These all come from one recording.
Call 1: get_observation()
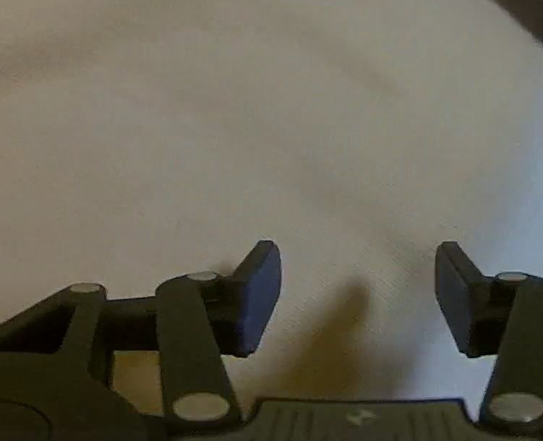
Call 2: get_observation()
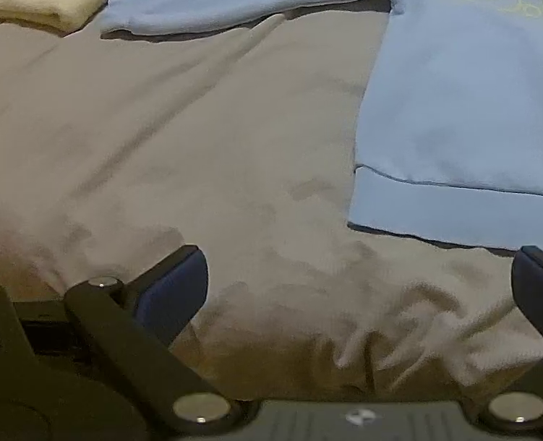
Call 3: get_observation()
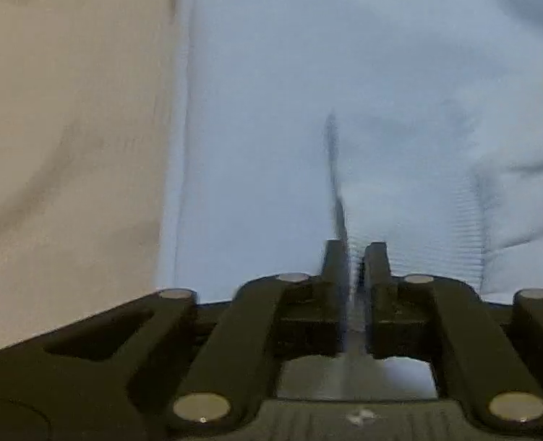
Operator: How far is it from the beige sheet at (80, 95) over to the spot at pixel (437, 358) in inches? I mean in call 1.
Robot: 7.2 inches
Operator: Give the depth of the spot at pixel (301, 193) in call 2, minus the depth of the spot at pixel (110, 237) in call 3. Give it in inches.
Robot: 12.8 inches
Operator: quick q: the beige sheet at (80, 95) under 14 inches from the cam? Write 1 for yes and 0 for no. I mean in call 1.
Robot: 1
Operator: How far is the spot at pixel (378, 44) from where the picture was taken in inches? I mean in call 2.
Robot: 22.1 inches
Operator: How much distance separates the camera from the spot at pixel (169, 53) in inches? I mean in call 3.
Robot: 8.2 inches
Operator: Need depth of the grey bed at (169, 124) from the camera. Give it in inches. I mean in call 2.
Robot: 22.6 inches
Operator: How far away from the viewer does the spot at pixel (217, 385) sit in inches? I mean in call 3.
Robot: 2.9 inches
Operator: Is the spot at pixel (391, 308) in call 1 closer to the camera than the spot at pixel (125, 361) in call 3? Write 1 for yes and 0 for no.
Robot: 0
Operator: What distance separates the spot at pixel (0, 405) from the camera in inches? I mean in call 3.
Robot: 2.6 inches
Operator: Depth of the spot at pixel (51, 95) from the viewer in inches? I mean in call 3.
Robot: 7.9 inches
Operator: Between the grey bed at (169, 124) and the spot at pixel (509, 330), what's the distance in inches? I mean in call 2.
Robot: 15.6 inches
